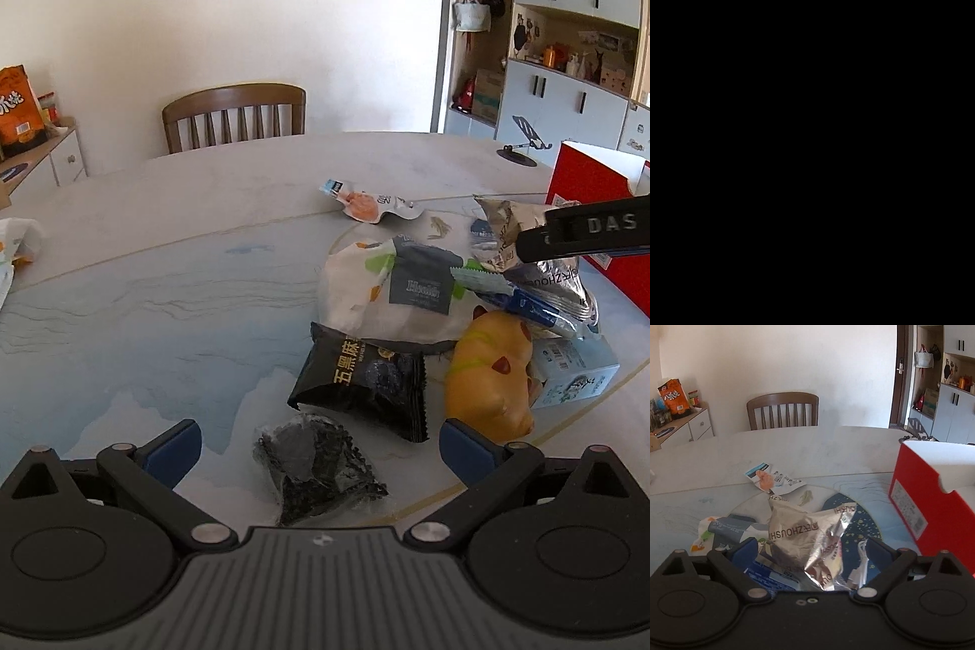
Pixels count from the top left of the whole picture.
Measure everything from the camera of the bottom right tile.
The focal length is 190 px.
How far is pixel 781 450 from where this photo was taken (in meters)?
0.464

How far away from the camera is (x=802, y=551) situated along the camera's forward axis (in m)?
0.132

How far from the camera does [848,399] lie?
1.153 m

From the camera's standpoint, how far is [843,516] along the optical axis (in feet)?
0.461

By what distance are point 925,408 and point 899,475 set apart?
8.871ft

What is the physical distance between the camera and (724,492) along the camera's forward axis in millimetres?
334

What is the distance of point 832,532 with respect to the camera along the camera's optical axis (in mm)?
136

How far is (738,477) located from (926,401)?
281.0 cm

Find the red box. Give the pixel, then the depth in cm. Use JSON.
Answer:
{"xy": [929, 505], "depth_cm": 20.1}

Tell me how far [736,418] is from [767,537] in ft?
3.808

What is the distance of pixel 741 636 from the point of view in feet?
0.113

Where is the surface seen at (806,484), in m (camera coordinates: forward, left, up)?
(0.340, 0.012, 0.006)

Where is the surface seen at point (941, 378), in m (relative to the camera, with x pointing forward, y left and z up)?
(1.695, -1.693, 1.456)

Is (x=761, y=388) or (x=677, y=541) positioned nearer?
(x=677, y=541)

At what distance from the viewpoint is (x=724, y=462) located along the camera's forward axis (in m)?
0.428

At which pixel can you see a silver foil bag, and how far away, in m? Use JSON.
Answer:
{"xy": [807, 532], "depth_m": 0.138}

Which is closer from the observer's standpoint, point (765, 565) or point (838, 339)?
point (765, 565)

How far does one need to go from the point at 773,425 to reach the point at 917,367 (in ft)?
8.491

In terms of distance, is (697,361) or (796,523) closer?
(796,523)
